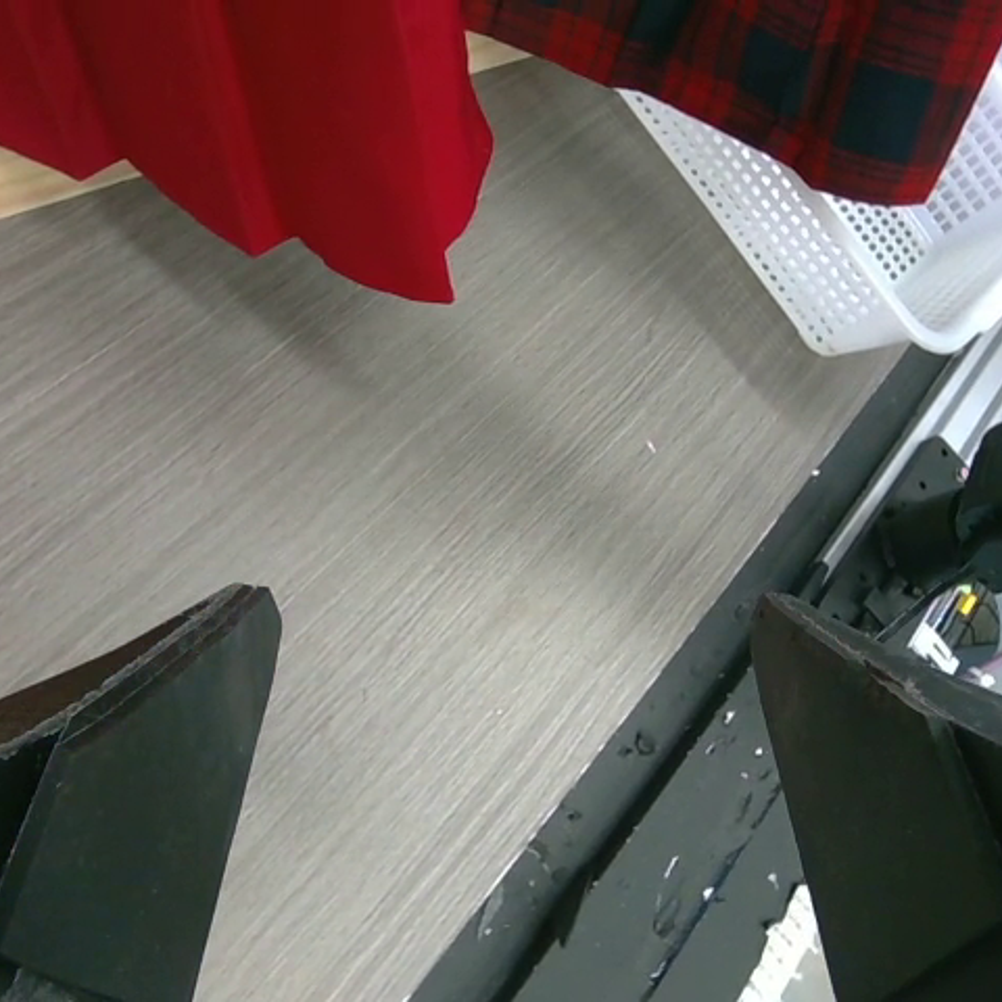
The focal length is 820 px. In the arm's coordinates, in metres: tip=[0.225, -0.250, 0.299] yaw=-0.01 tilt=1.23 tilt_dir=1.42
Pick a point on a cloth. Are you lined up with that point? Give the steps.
Cloth: pixel (854, 92)
Going straight down, the gripper lands at: (303, 718)
Error right in the picture ≈ 0.223 m
Error up in the picture ≈ 0.298 m
Picture right, in the arm's axes = (cos(yaw), sin(yaw)) = (cos(-0.01), sin(-0.01)) = (1.000, -0.010)
Picture up, in the arm's axes = (-sin(yaw), cos(yaw)) = (0.010, 1.000)
Move = error right × picture right + error up × picture up = 0.223 × (1.000, -0.010) + 0.298 × (0.010, 1.000) = (0.226, 0.296) m
Goal = tip + move = (0.225, -0.250) + (0.226, 0.296) = (0.451, 0.046) m
Length of the move = √(0.226² + 0.296²) = 0.372 m
Lined up (within 0.02 m)? 0.372 ≥ 0.02, so no
